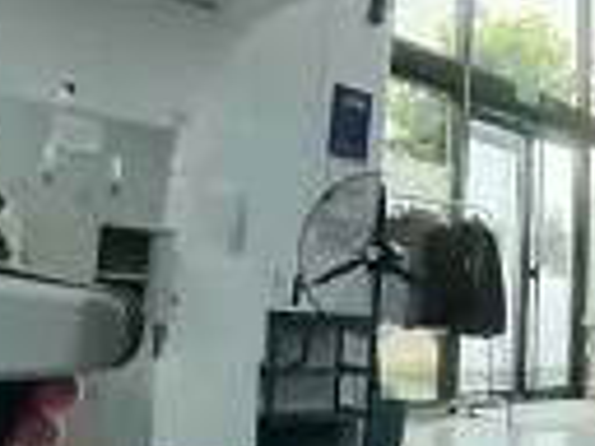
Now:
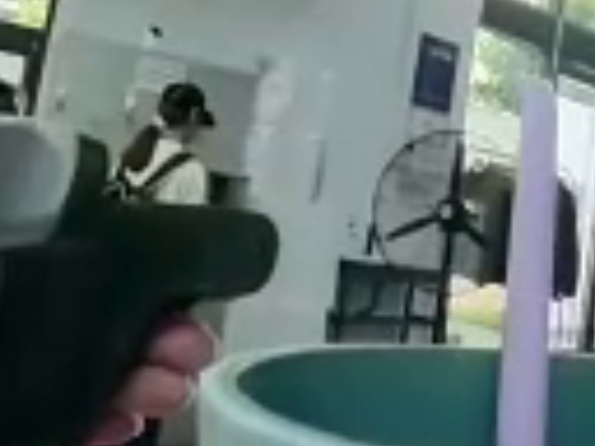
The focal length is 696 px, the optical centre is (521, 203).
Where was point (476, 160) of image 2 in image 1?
[397, 205]
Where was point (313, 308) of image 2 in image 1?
[244, 361]
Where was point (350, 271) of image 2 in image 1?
[279, 322]
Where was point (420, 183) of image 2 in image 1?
[343, 230]
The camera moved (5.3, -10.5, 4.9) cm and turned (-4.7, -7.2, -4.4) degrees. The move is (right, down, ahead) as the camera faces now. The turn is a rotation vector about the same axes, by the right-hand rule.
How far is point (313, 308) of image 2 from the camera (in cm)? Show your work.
Match in image 1: (244, 361)
Lens distortion: too large to triangulate
Estimated depth ~ 326.9 cm
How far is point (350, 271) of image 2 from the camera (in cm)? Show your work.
Match in image 1: (279, 322)
Lens distortion: too large to triangulate
Estimated depth ~ 360.9 cm
